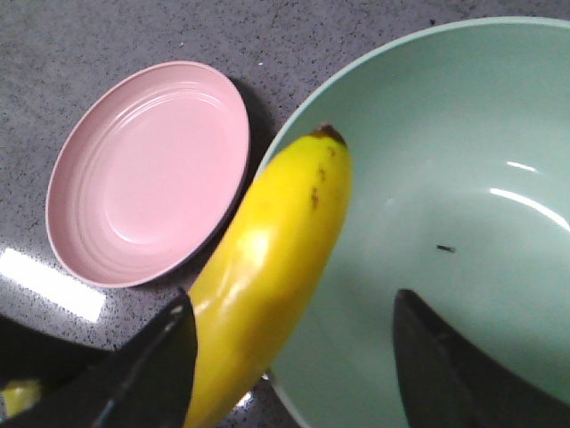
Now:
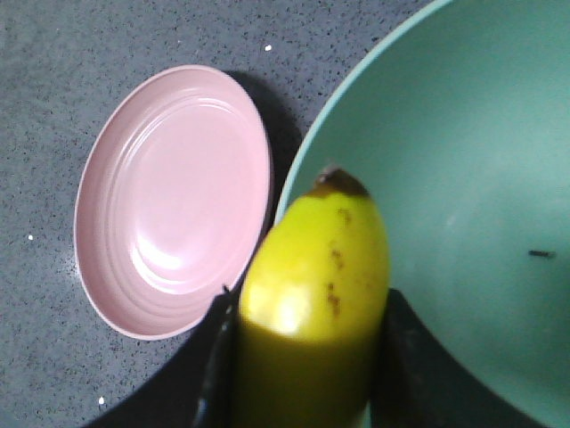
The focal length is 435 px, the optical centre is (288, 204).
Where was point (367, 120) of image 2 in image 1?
[335, 119]
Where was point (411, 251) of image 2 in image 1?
[349, 231]
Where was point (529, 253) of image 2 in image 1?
[436, 247]
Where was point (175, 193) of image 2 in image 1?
[153, 169]
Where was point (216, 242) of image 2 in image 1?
[184, 214]
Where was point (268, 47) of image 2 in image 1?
[261, 63]
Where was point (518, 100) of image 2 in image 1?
[445, 129]
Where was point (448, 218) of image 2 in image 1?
[381, 212]
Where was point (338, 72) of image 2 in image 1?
hidden
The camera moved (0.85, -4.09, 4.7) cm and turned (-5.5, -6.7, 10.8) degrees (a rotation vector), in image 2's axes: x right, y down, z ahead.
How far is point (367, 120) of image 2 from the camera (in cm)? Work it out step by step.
In image 1: (335, 119)
Lens distortion: small
With the camera's turn undone = (335, 119) rotated by (5.5, 6.7, -10.8) degrees = (367, 60)
Shift in y = 60 − 120 = -60 px
Pixels from centre = 60 − 204 = -144 px
Depth = (focal length × move down − pixels from centre × move ahead) / shift = (435 × (-4.09) − (-144) × 4.7) / (-60) = (-1779.15 − (-676.8)) / (-60) = -1102.35 / (-60) = 18.4 cm
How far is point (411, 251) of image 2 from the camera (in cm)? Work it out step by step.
In image 1: (349, 231)
Lens distortion: small
With the camera's turn undone = (349, 231) rotated by (5.5, 6.7, -10.8) degrees = (402, 172)
Shift in y = 172 − 251 = -79 px
Pixels from centre = 172 − 204 = -32 px
Depth = (focal length × move down − pixels from centre × move ahead) / shift = (435 × (-4.09) − (-32) × 4.7) / (-79) = (-1779.15 − (-150.4)) / (-79) = -1628.75 / (-79) = 20.6 cm
